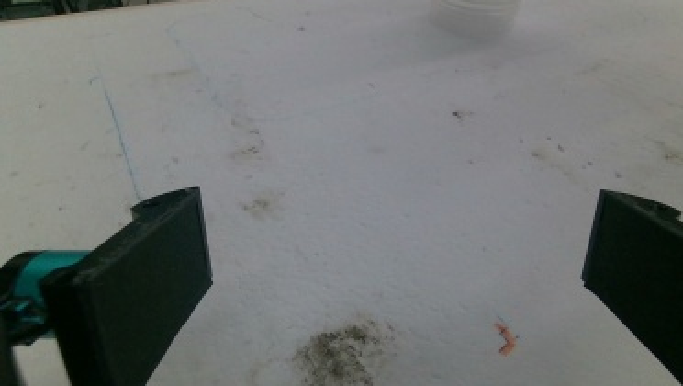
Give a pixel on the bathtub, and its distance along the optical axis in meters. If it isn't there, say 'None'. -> None
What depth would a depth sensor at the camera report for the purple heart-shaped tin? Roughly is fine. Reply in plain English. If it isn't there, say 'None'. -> None
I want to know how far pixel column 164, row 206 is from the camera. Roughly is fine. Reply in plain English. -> Approximately 0.08 m.
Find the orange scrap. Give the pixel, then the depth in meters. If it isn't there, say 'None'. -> column 507, row 344, 0.13 m
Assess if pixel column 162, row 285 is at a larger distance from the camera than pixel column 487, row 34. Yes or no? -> no
